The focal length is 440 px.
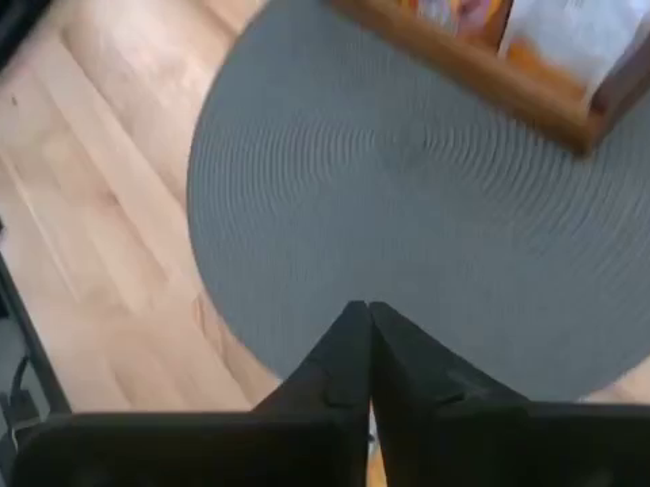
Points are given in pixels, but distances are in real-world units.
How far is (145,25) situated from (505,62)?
0.359 meters

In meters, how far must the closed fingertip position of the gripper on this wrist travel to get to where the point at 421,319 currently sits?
0.175

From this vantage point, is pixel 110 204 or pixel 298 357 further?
pixel 110 204

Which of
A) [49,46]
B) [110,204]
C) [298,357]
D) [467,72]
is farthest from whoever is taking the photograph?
[49,46]

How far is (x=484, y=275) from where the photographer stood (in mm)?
265

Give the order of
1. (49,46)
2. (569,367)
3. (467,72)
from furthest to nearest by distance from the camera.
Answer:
1. (49,46)
2. (467,72)
3. (569,367)

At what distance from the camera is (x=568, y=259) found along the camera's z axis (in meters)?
0.248

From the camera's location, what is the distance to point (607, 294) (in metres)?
0.237

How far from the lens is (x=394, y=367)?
78 millimetres

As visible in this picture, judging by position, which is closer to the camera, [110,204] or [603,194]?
[603,194]

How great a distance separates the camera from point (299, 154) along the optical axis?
33.3 centimetres

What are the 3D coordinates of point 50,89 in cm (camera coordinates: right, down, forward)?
(-29.9, -16.8, 47.8)

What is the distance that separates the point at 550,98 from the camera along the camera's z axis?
0.728ft

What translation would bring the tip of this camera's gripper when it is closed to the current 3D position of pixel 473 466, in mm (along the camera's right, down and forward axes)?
(6, 6, -60)

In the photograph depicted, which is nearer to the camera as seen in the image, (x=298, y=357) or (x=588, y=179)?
(x=588, y=179)

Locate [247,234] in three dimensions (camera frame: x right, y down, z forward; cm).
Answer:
(-6.0, -0.7, 33.9)

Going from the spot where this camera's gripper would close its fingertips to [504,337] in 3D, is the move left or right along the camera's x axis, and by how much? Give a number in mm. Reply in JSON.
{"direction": "right", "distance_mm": 93}

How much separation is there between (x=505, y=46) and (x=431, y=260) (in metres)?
0.135

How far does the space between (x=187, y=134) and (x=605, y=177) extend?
318 millimetres

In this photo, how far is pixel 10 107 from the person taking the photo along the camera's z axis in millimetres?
503

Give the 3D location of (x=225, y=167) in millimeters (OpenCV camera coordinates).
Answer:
(-81, -62, 359)

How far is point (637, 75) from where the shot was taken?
7.88 inches

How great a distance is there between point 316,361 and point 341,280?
23.0 centimetres

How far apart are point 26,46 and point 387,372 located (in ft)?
2.021

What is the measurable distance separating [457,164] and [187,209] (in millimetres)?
219

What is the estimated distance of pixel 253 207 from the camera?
0.341m

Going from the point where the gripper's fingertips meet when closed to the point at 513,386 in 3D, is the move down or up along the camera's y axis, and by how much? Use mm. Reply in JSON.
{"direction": "down", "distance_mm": 62}
